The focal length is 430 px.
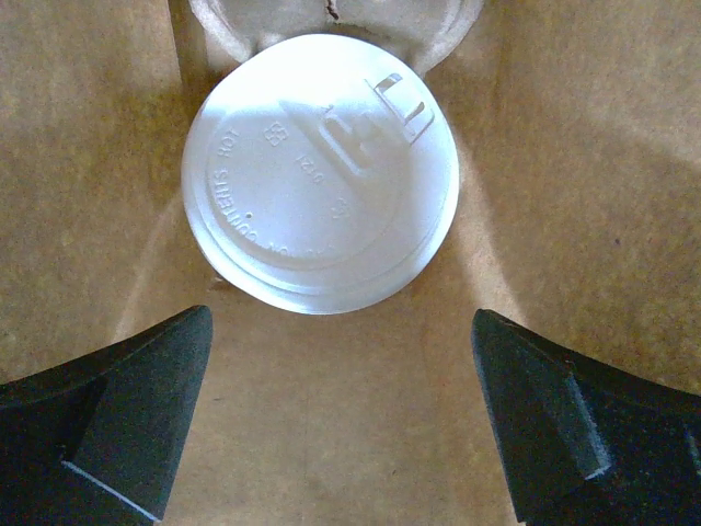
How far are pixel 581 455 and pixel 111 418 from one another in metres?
0.093

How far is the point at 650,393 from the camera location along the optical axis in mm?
75

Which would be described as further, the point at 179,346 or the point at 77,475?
the point at 179,346

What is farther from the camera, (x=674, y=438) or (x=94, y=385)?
(x=94, y=385)

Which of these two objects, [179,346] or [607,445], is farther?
[179,346]

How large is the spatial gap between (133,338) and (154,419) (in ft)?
0.069

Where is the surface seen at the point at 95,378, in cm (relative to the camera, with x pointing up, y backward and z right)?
(-2.3, -8.3, -4.9)

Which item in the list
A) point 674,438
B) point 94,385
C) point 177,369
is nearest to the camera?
point 674,438

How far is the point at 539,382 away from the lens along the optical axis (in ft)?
0.324

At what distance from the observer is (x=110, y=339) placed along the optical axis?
13.5 centimetres

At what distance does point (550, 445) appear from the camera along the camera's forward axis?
0.307ft

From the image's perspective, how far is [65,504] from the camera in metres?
0.074

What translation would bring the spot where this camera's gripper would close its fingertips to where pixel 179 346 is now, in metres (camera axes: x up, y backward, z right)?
(-0.005, 0.027, -0.045)

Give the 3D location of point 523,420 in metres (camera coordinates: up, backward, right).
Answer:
(-0.040, -0.108, 0.044)

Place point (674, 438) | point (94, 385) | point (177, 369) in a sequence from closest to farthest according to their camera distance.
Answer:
point (674, 438)
point (94, 385)
point (177, 369)

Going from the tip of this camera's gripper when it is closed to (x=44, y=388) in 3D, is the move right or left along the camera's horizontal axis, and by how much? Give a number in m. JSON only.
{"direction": "left", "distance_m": 0.052}

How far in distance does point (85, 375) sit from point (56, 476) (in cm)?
1.9

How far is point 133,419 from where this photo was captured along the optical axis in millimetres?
96

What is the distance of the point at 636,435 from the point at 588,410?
1.3cm

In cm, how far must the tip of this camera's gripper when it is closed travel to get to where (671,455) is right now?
10.2

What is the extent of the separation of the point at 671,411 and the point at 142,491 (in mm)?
108

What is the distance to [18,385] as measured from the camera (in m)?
0.079

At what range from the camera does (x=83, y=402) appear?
7.8 cm

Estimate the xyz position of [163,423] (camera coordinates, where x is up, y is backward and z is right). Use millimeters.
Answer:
(-42, -112, -48)

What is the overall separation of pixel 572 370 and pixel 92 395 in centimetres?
9.5

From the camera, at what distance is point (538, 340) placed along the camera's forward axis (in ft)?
0.360
